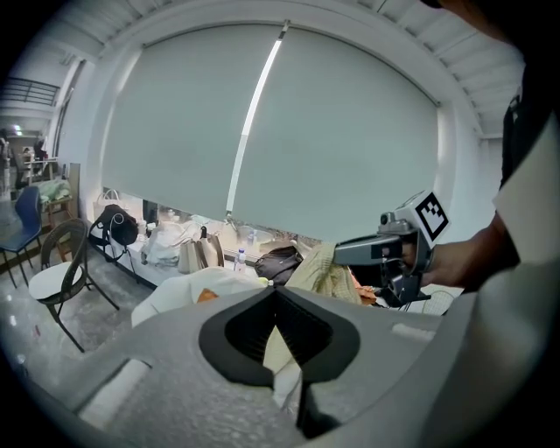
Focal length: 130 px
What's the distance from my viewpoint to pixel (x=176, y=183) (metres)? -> about 0.811 metres
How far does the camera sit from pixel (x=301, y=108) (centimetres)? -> about 71.2 centimetres
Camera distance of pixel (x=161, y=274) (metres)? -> about 0.735 metres
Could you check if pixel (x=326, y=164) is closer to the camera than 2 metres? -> yep
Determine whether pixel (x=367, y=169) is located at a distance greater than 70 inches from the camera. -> nope
